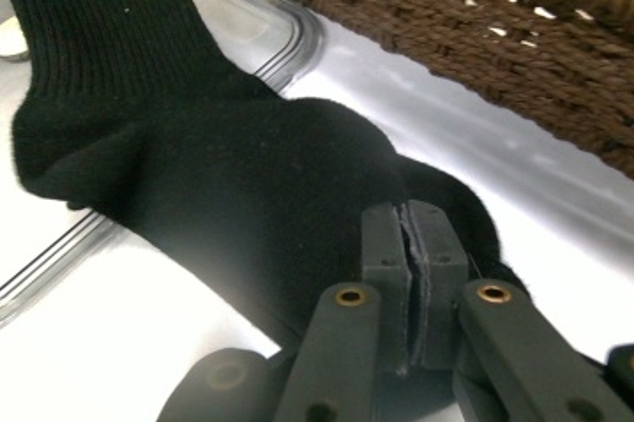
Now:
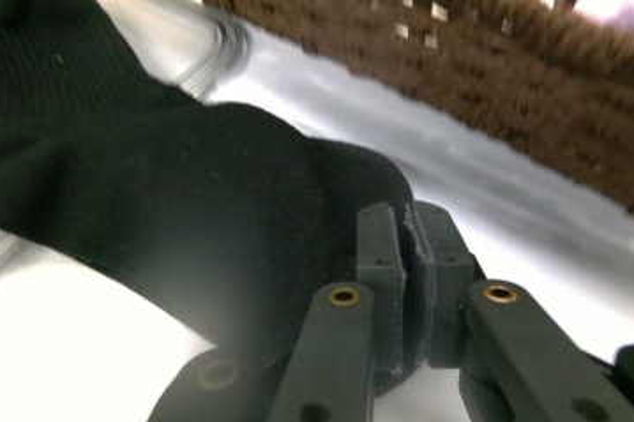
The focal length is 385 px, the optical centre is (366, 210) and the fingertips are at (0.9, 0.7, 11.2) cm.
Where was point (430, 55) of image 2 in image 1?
[527, 56]
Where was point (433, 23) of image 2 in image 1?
[538, 21]
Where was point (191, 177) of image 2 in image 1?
[270, 166]
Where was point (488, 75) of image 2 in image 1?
[594, 81]
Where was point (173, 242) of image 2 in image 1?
[250, 236]
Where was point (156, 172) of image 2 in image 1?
[235, 159]
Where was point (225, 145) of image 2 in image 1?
[309, 137]
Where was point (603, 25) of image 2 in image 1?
out of view
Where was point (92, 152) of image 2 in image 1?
[173, 137]
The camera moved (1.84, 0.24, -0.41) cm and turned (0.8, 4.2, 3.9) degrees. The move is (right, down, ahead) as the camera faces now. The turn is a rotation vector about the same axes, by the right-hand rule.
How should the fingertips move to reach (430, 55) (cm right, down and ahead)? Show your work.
In image 1: (527, 56)
Lens distortion: small
With the camera's turn undone = (527, 56) rotated by (-0.8, -4.2, -3.9) degrees = (484, 57)
Shift in x = 484 - 430 = 54 px
Pixels from centre = 484 - 366 = 118 px
Depth = (focal length · move right - pixels from centre · move ahead) / shift = (385 · 1.84 - 118 · (-0.41)) / 54 = (708.4 - (-48.38)) / 54 = 756.78 / 54 = 14.0 cm
Right of the camera = (x - centre x) · depth / focal length = (430 - 366) · 14.0 / 385 = 2.3 cm
Down from the camera = (y - centre y) · depth / focal length = (55 - 210) · 14.0 / 385 = -5.6 cm
From the fingertips = (right, down, depth) - fingertips = (2.3, -5.6, 14.0) - (0.9, 0.7, 11.2) = (1.4, -6.3, 2.8) cm
Between the fingers? no
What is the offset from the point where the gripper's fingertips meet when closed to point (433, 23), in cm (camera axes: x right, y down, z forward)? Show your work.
In image 1: (538, 21)
Lens distortion: small
With the camera's turn undone = (538, 21) rotated by (-0.8, -4.2, -3.9) degrees = (492, 23)
Shift in x = 492 - 433 = 59 px
Pixels from centre = 492 - 366 = 126 px
Depth = (focal length · move right - pixels from centre · move ahead) / shift = (385 · 1.84 - 126 · (-0.41)) / 59 = (708.4 - (-51.66)) / 59 = 760.06 / 59 = 12.9 cm
Right of the camera = (x - centre x) · depth / focal length = (433 - 366) · 12.9 / 385 = 2.2 cm
Down from the camera = (y - centre y) · depth / focal length = (23 - 210) · 12.9 / 385 = -6.3 cm
From the fingertips = (right, down, depth) - fingertips = (2.2, -6.3, 12.9) - (0.9, 0.7, 11.2) = (1.3, -7.0, 1.7) cm
Between the fingers? no
